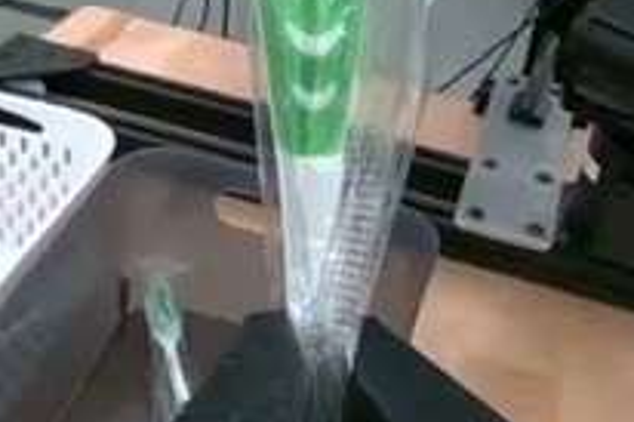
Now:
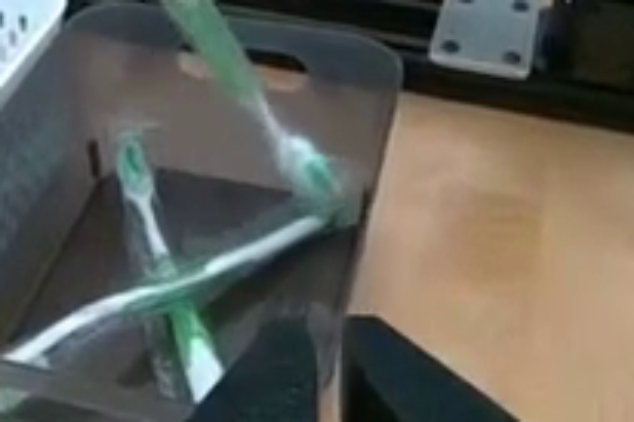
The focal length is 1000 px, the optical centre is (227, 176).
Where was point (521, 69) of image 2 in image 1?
[544, 241]
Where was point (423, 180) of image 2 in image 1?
[445, 344]
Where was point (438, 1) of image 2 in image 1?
[464, 165]
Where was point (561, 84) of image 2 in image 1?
[581, 260]
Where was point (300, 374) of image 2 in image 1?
on the gripper
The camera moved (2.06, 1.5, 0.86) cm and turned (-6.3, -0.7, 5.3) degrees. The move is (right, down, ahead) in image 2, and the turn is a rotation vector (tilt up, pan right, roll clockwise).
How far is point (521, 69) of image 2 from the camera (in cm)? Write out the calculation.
In image 1: (544, 241)
Lens distortion: small
With the camera's turn undone = (544, 241) rotated by (6.3, 0.7, -5.3) degrees = (557, 101)
Disparity in x = 557 − 521 = 36 px
Pixels from centre = 557 − 227 = 330 px
Depth = (focal length × move right − pixels from centre × move ahead) / disparity = (1000 × 2.06 − 330 × 0.86) / 36 = (2060 − 283.8) / 36 = 1776.2 / 36 = 49.3 cm
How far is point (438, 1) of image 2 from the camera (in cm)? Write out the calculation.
In image 1: (464, 165)
Lens distortion: small
With the camera's turn undone = (464, 165) rotated by (6.3, 0.7, -5.3) degrees = (472, 32)
Disparity in x = 472 − 438 = 34 px
Pixels from centre = 472 − 227 = 245 px
Depth = (focal length × move right − pixels from centre × move ahead) / disparity = (1000 × 2.06 − 245 × 0.86) / 34 = (2060 − 210.7) / 34 = 1849.3 / 34 = 54.4 cm
